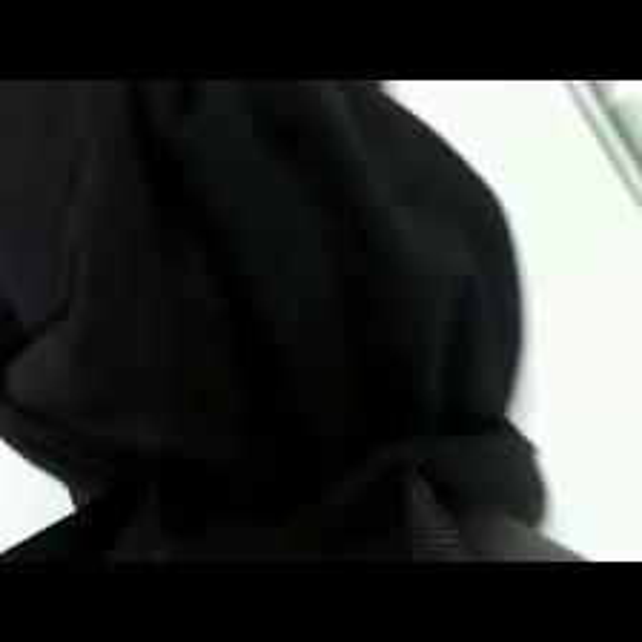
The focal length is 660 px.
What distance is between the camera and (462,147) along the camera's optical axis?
0.23 metres

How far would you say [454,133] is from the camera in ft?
0.74

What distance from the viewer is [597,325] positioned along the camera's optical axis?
8.64 inches

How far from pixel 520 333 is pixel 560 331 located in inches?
0.51

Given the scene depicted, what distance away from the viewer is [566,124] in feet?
0.70

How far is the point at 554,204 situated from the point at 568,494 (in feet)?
0.33

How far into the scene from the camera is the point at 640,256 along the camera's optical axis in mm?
213

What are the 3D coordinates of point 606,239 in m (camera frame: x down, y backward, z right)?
(-0.038, -0.215, 0.107)

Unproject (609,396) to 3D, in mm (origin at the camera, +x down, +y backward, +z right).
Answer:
(14, -222, 111)

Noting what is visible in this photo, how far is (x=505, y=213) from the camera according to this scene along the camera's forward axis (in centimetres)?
22.4

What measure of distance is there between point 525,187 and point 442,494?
0.11m

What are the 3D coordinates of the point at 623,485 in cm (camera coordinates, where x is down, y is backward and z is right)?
(4.4, -22.4, 11.7)

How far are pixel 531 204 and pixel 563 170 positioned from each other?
0.01 meters

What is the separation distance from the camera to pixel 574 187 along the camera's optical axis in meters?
0.22

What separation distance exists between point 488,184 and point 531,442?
9.0 cm

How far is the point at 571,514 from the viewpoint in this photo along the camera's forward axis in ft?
0.76

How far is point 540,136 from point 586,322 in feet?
0.21

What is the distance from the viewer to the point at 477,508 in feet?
0.52
